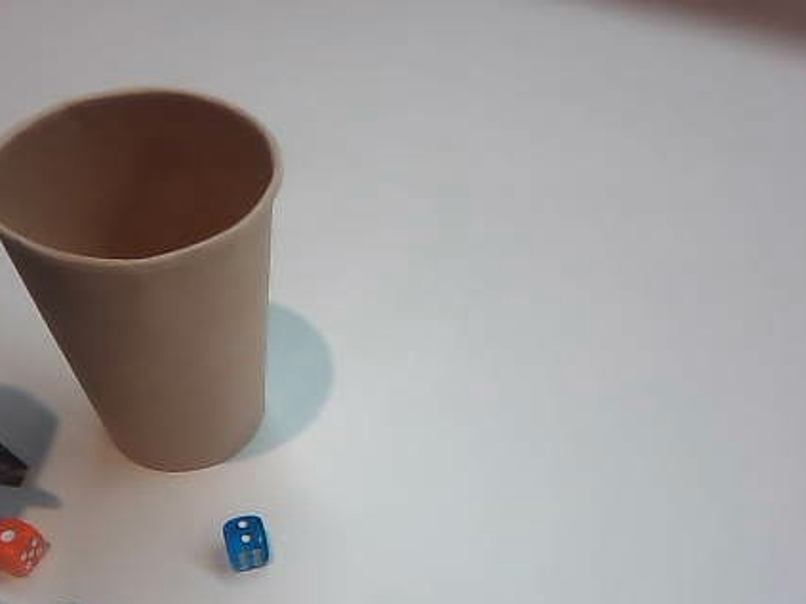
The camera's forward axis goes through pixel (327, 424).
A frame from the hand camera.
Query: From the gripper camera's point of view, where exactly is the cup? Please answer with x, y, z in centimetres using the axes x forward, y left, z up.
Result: [25.9, 5.9, 6.7]
